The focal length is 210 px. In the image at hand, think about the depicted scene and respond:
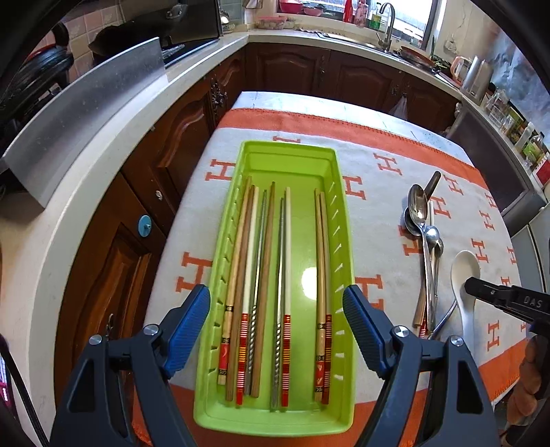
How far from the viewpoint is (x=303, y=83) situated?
0.774m

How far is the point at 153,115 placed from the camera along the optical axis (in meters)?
0.242

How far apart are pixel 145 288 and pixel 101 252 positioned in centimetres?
13.5

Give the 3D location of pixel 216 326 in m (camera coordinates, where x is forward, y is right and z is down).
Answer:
(0.163, -0.049, 0.079)

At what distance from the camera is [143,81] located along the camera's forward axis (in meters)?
0.245

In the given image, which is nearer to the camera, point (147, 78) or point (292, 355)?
point (292, 355)

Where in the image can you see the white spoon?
[464, 272]

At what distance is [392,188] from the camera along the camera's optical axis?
283mm

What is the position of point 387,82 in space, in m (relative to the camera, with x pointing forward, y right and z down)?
(0.680, 0.522, -0.689)

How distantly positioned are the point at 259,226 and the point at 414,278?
0.652ft

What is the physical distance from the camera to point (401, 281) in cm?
21.1

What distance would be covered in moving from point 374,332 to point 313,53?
3.225ft

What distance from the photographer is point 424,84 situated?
0.616 meters

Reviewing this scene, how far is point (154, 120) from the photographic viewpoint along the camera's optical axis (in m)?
0.250

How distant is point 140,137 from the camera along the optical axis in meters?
0.229

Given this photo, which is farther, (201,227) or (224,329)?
(201,227)

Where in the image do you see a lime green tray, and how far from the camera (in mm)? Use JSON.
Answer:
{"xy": [289, 162], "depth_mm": 266}

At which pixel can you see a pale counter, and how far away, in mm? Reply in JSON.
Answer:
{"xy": [103, 144], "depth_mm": 173}

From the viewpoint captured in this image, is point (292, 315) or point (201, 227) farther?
point (201, 227)

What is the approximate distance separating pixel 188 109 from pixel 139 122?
203 mm
